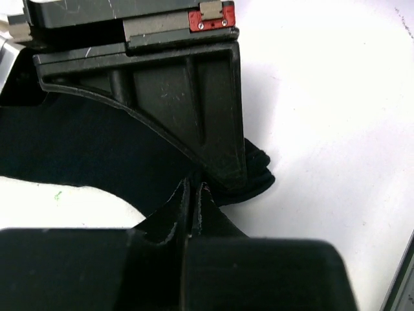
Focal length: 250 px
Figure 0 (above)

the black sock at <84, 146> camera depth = 0.189 m
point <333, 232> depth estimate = 0.169 m
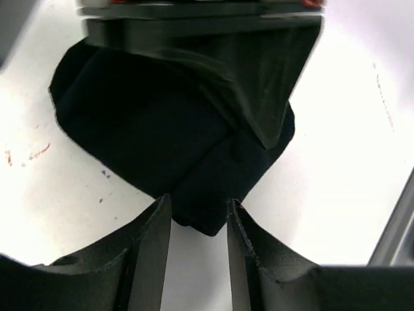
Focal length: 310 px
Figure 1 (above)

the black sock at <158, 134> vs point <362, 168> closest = the black sock at <158, 134>
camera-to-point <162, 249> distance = 0.132 m
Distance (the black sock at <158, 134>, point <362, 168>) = 0.172 m
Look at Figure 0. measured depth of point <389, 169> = 0.183 m
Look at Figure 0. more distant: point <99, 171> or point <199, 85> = point <99, 171>
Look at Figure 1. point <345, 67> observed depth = 0.287 m
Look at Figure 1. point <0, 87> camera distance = 0.186 m
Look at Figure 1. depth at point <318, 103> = 0.262 m
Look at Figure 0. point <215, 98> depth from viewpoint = 0.129 m
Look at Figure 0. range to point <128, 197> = 0.177 m
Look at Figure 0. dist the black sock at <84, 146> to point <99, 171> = 0.024 m
